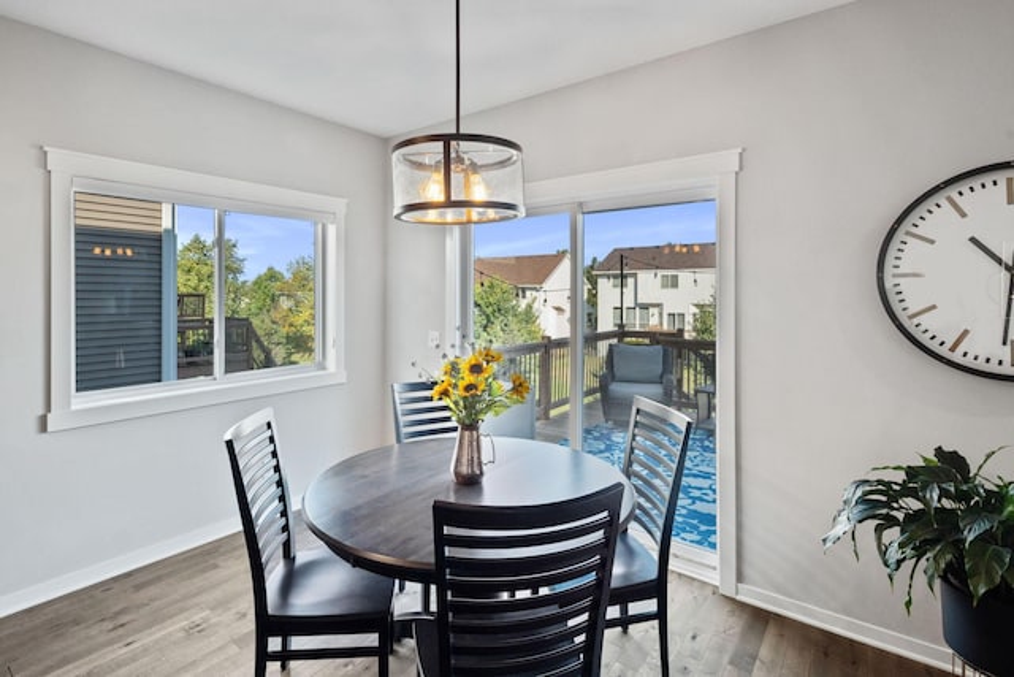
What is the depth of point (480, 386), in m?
1.933
